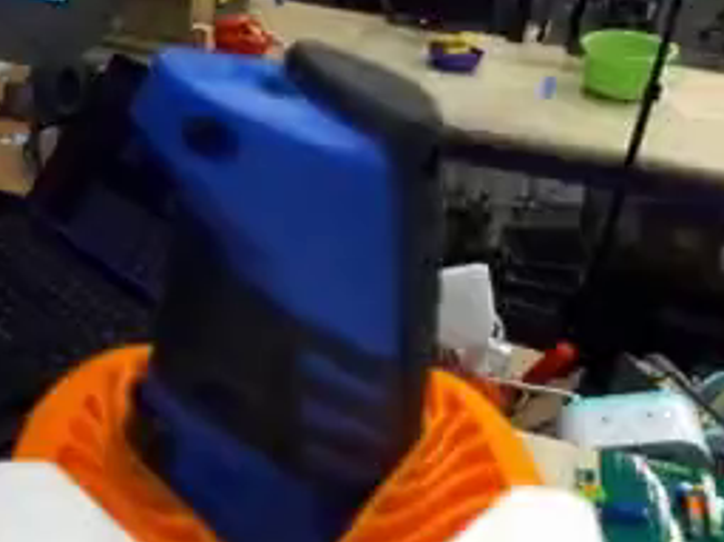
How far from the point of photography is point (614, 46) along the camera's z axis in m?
2.666

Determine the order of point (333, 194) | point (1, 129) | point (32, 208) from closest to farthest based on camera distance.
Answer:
point (333, 194), point (32, 208), point (1, 129)

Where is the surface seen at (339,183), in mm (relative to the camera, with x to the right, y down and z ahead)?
(-3, -12, 148)

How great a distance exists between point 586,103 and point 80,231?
1720 mm

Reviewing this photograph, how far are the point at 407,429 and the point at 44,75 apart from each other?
1594 millimetres

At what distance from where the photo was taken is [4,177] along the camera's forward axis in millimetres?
1594

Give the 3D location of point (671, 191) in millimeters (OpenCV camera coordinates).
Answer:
(646, -165, 2291)

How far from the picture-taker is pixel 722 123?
2.628 meters

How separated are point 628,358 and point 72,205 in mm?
641

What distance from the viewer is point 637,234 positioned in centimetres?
291.7

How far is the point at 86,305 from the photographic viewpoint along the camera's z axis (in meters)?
1.010

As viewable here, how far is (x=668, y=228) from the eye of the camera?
2902mm

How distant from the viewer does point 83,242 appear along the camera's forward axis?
108.9cm

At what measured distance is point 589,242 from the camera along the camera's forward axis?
3170mm

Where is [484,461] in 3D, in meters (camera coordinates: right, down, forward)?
(0.019, 0.030, 0.163)

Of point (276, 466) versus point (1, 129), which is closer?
point (276, 466)

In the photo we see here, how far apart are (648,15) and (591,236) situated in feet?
2.124

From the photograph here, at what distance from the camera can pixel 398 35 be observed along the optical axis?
2.907m

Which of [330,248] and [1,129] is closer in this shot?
[330,248]

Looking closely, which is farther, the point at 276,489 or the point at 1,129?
the point at 1,129

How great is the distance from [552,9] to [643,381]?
16.259 ft

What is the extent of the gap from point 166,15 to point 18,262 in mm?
1462

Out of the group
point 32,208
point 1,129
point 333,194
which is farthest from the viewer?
point 1,129
